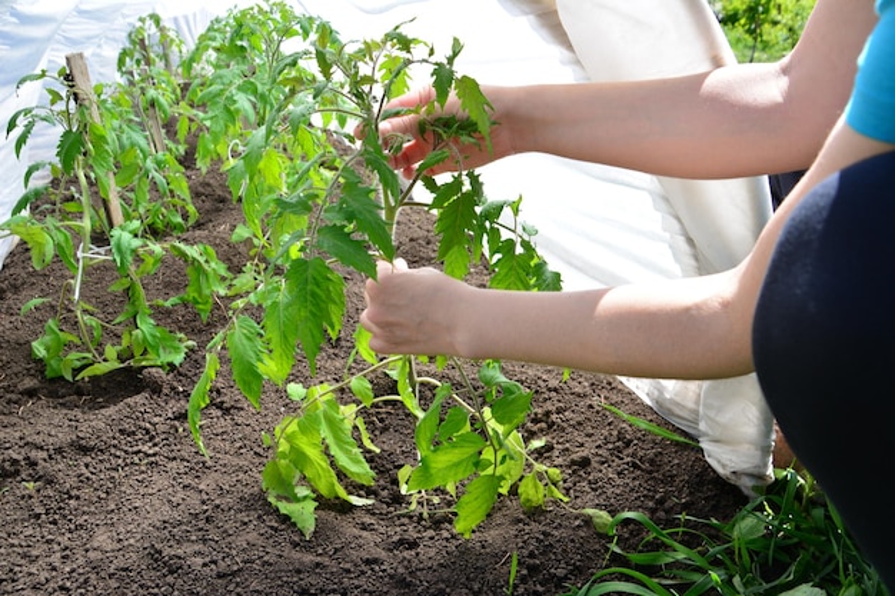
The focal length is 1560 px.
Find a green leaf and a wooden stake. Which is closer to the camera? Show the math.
Green leaf: at (316, 303), depth ≈ 126.0 cm
Wooden stake: at (95, 116), depth ≈ 204.6 cm
Compare the depths: 126.0 < 204.6
Answer: green leaf
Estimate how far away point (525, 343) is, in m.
1.25
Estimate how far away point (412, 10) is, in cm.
231.6
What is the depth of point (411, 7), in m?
2.32
